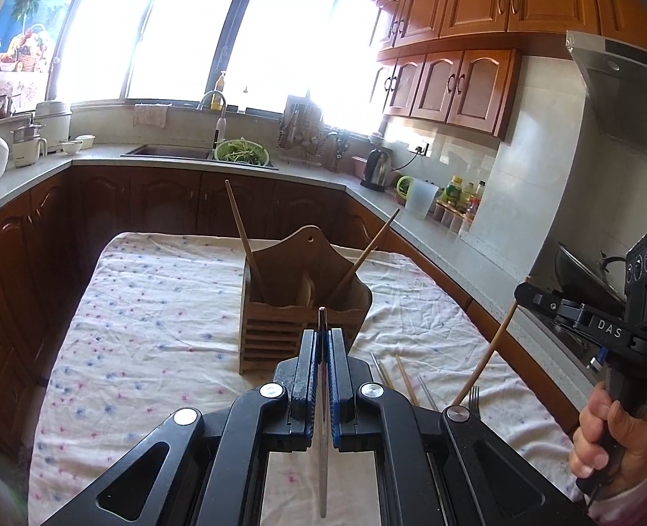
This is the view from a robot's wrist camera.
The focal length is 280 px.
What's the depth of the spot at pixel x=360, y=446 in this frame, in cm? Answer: 6.5 cm
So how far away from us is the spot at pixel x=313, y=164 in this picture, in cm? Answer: 169.7 cm
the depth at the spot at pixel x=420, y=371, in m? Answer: 0.419 m
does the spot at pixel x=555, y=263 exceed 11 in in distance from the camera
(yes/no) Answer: yes
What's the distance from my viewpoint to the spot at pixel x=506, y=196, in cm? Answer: 87.6 cm
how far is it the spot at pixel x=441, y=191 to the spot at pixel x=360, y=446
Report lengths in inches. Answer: 60.8 in
